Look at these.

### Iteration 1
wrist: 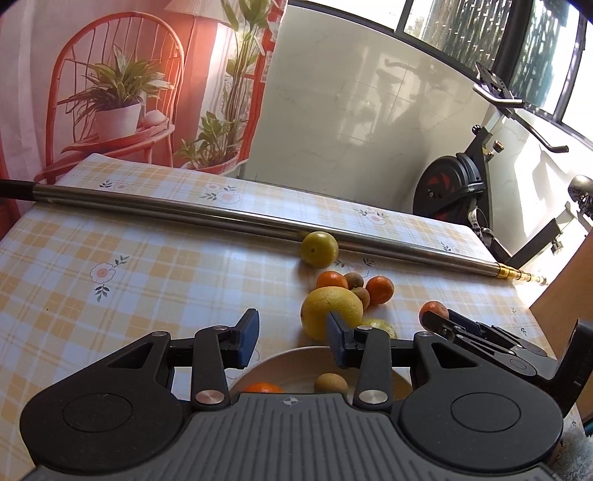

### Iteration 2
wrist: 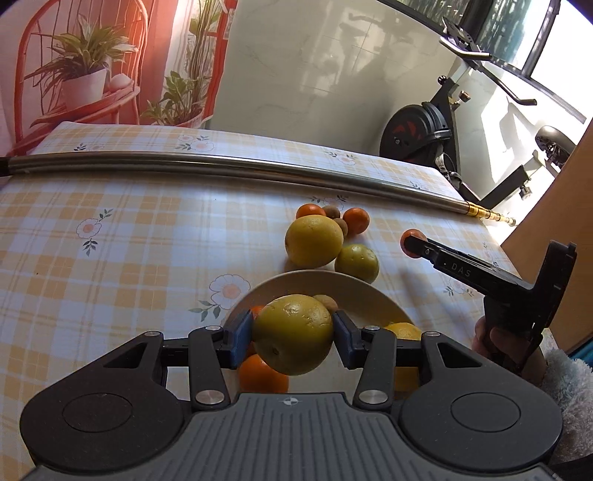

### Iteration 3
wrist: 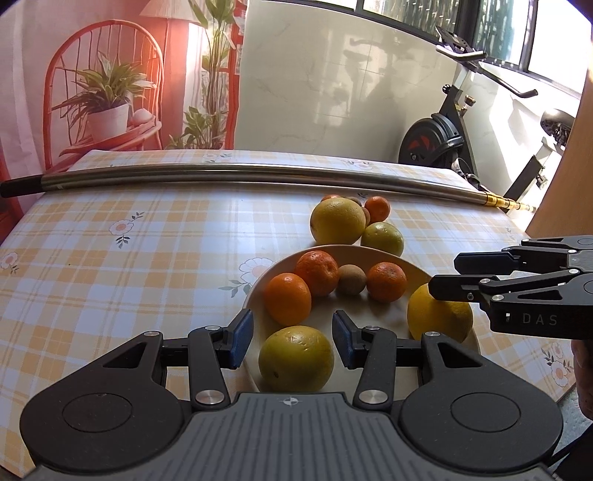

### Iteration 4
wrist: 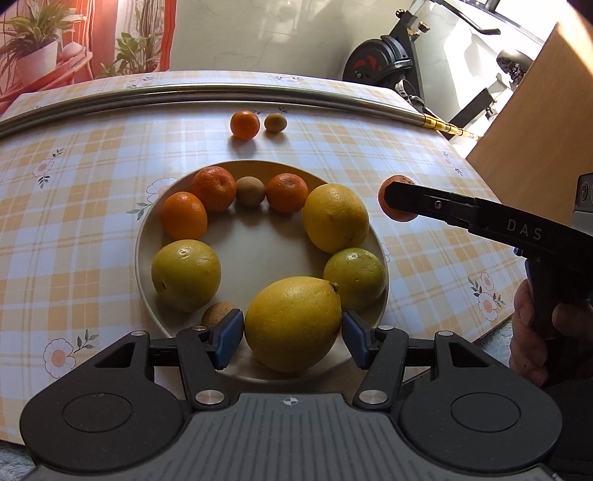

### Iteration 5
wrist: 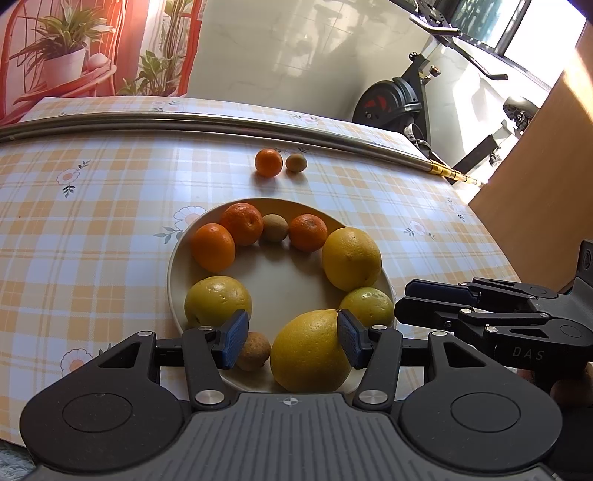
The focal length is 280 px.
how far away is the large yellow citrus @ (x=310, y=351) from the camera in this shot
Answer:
approx. 14.9 cm
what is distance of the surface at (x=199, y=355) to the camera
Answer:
approx. 8.0 cm
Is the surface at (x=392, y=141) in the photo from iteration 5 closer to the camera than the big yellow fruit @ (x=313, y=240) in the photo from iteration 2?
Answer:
no
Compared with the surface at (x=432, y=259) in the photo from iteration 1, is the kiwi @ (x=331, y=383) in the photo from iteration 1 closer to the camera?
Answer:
yes
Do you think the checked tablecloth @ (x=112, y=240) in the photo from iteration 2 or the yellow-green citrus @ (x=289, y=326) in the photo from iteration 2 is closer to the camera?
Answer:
the yellow-green citrus
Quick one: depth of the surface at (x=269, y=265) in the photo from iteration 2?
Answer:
approx. 28.6 cm
